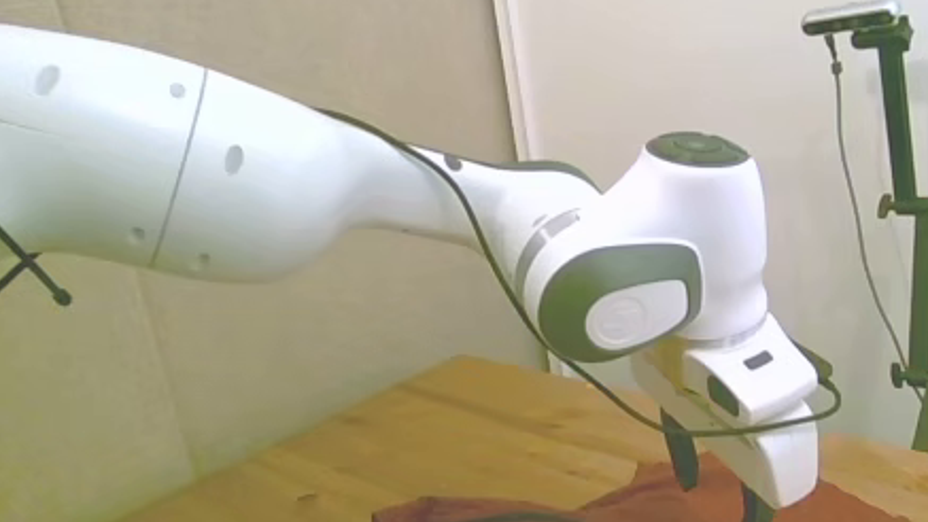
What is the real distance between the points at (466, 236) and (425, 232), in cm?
3.1
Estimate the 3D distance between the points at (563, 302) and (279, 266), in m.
0.166
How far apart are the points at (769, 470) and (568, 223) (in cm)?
22.1
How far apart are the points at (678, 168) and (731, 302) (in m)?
0.105
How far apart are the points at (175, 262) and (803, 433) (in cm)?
40.5
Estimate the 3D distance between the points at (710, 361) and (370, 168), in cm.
26.0
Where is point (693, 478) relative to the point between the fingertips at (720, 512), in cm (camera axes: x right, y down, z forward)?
-2.0, -2.2, 2.8
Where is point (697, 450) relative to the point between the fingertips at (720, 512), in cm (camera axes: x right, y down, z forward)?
-1.8, -5.0, 1.6
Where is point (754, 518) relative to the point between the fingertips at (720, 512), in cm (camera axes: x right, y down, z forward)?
1.5, -1.6, -6.9
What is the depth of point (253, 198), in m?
0.401
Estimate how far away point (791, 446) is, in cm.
56.8
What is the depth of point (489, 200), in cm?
59.2
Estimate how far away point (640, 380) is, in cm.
72.2
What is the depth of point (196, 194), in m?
0.388
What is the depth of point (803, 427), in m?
0.572
